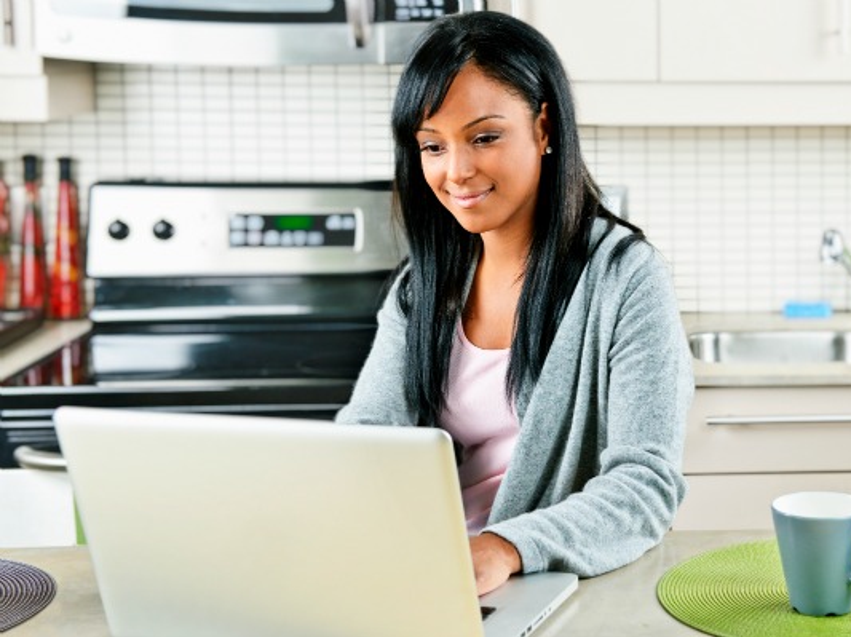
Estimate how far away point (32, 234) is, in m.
3.191
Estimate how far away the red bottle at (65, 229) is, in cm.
321.5
